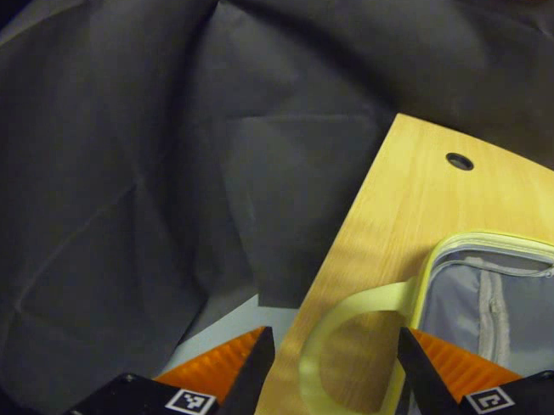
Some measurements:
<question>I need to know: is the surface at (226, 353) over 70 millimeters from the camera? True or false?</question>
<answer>true</answer>
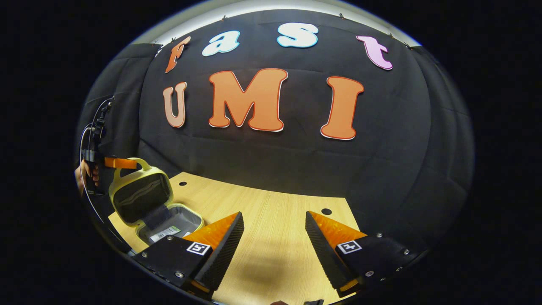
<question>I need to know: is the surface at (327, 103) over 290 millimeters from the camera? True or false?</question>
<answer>true</answer>
